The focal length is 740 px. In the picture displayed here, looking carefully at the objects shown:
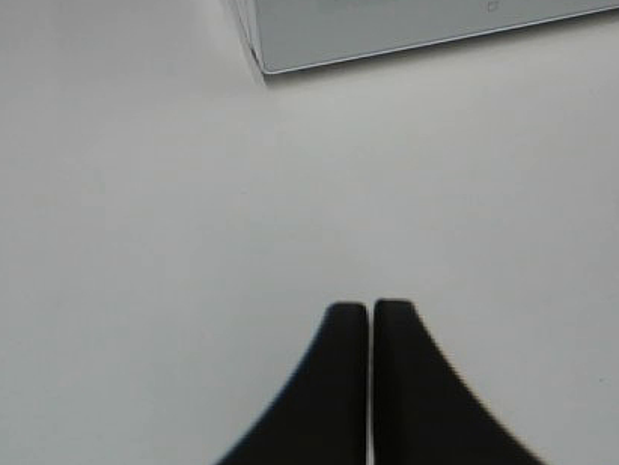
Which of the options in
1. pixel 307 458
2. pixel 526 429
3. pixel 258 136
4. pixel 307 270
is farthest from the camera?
pixel 258 136

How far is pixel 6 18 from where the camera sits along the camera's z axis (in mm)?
583

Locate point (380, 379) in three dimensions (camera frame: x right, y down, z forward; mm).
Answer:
(9, 19, 97)

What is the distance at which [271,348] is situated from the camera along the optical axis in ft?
1.286

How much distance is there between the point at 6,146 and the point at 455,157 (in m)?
0.288

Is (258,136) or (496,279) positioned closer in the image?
(496,279)

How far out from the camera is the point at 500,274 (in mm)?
409

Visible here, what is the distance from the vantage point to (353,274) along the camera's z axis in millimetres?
416

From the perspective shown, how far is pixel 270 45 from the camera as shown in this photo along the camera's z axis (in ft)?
1.596

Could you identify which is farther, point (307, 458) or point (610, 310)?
point (610, 310)

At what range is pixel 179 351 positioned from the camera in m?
0.395

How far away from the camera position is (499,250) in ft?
1.373

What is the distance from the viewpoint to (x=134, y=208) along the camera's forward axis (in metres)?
0.456

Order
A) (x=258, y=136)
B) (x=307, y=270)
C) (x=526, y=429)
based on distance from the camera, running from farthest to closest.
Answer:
(x=258, y=136) > (x=307, y=270) > (x=526, y=429)

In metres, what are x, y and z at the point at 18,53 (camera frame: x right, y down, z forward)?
(-0.211, -0.132, 0.555)

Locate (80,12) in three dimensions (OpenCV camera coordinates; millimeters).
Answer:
(-178, -171, 584)

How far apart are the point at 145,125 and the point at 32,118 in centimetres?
7.7

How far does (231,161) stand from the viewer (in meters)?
0.474

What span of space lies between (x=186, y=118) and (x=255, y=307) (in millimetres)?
160

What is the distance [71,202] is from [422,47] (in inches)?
10.40

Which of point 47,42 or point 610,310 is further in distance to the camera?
point 47,42

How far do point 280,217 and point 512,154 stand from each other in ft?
0.503

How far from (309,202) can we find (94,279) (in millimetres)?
127
